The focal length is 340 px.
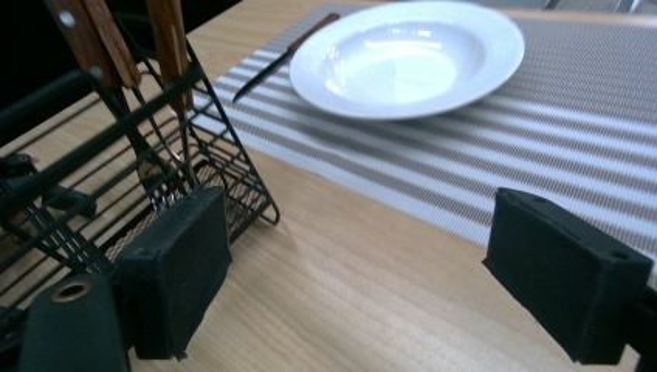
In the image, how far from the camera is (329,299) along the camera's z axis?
0.202 m

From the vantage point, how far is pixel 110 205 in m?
0.301

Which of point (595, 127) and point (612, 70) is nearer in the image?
point (595, 127)

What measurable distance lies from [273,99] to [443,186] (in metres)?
0.209

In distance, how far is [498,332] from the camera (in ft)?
0.563

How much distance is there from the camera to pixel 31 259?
278 millimetres

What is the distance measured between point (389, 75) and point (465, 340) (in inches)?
9.89

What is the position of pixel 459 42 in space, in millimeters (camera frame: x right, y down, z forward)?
(131, -142, 333)

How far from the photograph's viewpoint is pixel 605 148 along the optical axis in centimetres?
23.3

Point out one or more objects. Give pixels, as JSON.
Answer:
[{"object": "rack", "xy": [132, 177]}]

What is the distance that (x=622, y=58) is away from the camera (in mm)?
291

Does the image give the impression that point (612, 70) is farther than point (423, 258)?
Yes

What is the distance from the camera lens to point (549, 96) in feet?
0.911

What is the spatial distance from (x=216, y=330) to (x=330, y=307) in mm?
72

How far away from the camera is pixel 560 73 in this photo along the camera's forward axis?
0.295 m

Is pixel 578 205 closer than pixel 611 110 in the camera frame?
Yes

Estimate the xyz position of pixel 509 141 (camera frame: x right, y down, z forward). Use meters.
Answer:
(0.137, -0.033, 0.254)

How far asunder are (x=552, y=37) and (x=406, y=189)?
0.242 m
